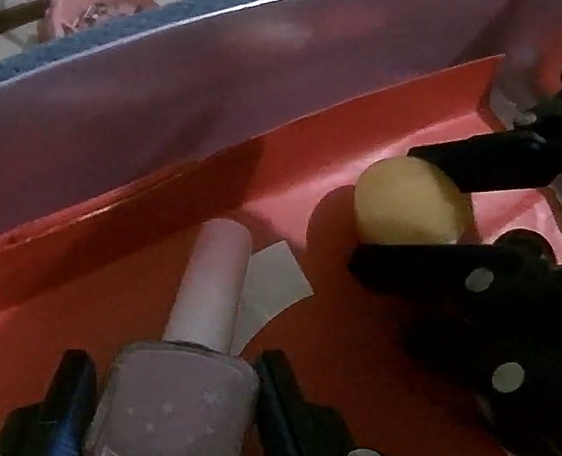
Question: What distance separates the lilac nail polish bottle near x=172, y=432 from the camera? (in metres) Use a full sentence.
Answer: The distance between the lens and the lilac nail polish bottle near x=172, y=432 is 0.096 meters.

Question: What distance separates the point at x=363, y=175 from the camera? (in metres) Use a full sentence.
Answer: The distance between the lens and the point at x=363, y=175 is 0.160 meters.

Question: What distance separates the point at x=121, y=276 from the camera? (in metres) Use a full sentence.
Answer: The distance between the lens and the point at x=121, y=276 is 0.143 meters.

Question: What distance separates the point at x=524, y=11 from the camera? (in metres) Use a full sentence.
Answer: The distance between the lens and the point at x=524, y=11 is 0.188 meters.

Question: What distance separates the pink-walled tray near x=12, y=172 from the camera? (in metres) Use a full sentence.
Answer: The distance between the lens and the pink-walled tray near x=12, y=172 is 0.107 meters.

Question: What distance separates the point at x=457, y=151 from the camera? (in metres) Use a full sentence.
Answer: The distance between the lens and the point at x=457, y=151 is 0.155 meters.

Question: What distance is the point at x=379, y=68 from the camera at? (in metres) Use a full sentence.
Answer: The camera's distance to the point at x=379, y=68 comes out to 0.165 meters.

